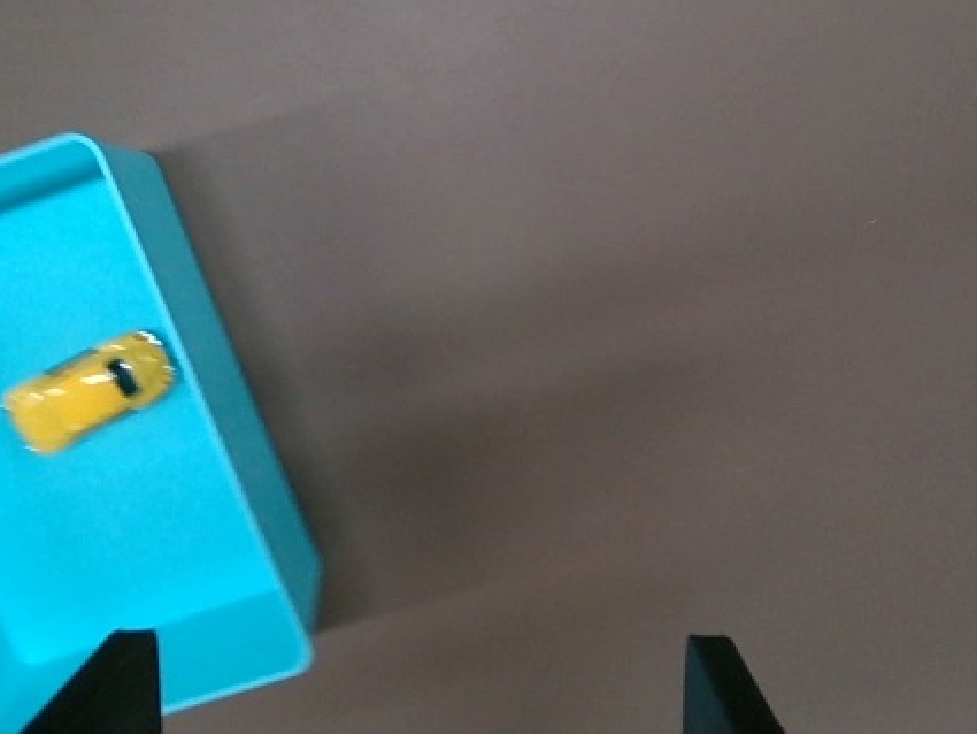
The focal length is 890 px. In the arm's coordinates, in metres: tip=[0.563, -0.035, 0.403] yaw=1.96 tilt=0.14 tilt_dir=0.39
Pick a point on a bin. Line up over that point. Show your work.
Bin: pixel (237, 406)
Going straight down, the gripper lands at: (465, 266)
Gap right in the image ~ -0.139 m
Gap up in the image ~ -0.075 m
Image right, in the arm's axes = (cos(yaw), sin(yaw)) = (cos(1.96), sin(1.96)) = (-0.379, 0.925)
Image up, in the arm's axes = (-sin(yaw), cos(yaw)) = (-0.925, -0.379)
Move = gap right * image right + gap up * image up = -0.139 * (-0.379, 0.925) + (-0.075) * (-0.925, -0.379) = (0.122, -0.100) m
Target = tip + move = (0.563, -0.035) + (0.122, -0.100) = (0.685, -0.135) m
Distance to move = sqrt(0.122**2 + (-0.100)**2) = 0.158 m
Lined up before the move (within 0.02 m)? 0.158 >= 0.02, so no
